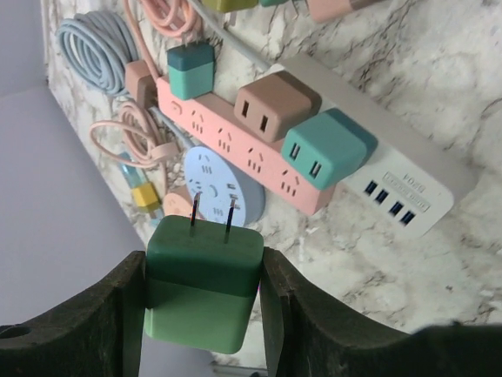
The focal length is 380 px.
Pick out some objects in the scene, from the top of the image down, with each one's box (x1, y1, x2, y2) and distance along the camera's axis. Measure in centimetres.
teal power adapter: [167, 42, 215, 100]; 35.4 cm
white power strip: [270, 54, 477, 238]; 23.7 cm
brown power adapter: [124, 60, 157, 109]; 45.0 cm
brown power adapter: [234, 71, 322, 143]; 24.3 cm
pink power strip: [157, 77, 335, 215]; 37.2 cm
teal power adapter: [281, 109, 378, 190]; 22.6 cm
yellow and blue object: [119, 151, 164, 226]; 61.3 cm

